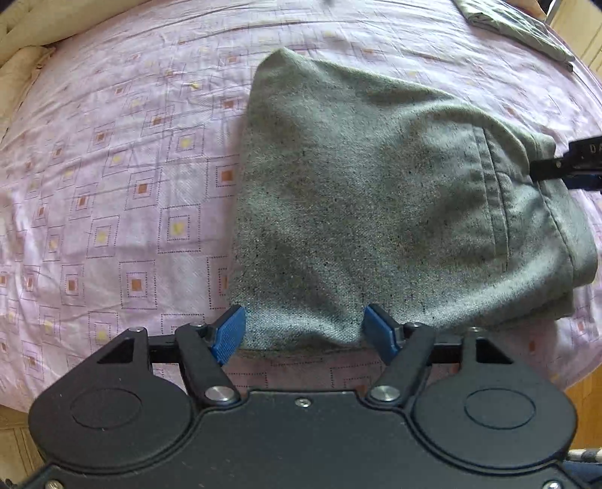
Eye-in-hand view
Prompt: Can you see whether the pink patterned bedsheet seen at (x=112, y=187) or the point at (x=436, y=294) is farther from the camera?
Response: The pink patterned bedsheet seen at (x=112, y=187).

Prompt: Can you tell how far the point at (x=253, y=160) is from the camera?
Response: 196 mm.

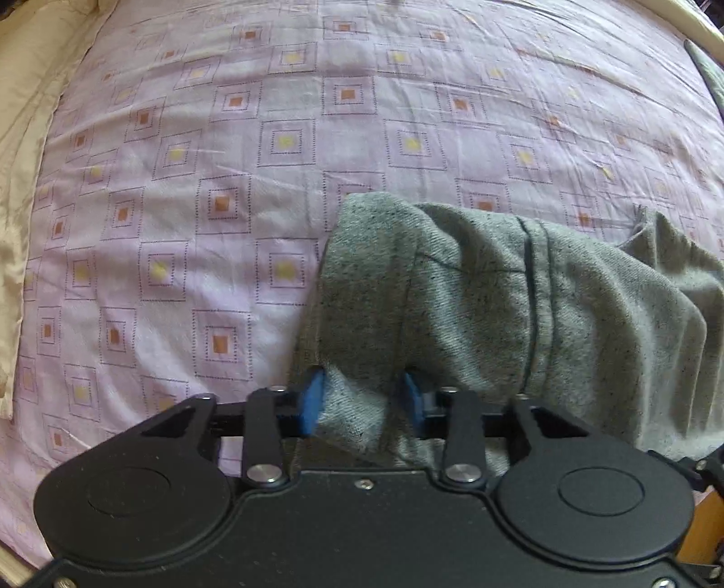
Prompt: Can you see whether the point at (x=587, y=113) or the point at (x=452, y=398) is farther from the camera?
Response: The point at (x=587, y=113).

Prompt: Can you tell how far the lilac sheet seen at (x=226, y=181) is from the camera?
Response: 192 mm.

